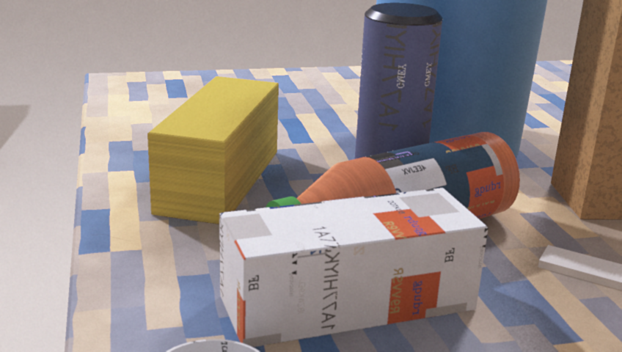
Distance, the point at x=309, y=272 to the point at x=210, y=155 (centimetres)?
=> Approx. 14cm
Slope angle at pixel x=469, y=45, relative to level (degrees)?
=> Approx. 89 degrees
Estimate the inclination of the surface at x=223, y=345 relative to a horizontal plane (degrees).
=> Approx. 81 degrees
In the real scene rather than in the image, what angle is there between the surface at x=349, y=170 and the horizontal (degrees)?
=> Approx. 25 degrees
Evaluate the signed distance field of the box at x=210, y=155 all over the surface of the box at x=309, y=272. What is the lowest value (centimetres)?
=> Approx. 8cm
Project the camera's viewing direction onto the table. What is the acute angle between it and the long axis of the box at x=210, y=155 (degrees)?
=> Approx. 12 degrees
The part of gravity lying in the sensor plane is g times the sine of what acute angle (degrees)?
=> Approx. 66 degrees
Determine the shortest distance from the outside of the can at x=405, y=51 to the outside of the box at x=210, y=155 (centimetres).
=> Approx. 7cm
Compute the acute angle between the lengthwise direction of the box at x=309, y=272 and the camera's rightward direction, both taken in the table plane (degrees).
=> Approx. 19 degrees
